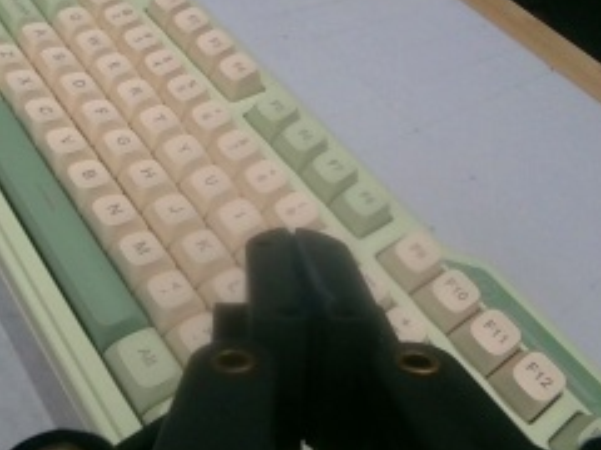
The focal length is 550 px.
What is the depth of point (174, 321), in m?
0.173
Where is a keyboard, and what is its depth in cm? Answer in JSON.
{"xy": [131, 148], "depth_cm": 20.9}
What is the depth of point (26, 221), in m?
0.189
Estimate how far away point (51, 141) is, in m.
0.204
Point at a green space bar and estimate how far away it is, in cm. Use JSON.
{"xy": [91, 283], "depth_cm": 17.4}
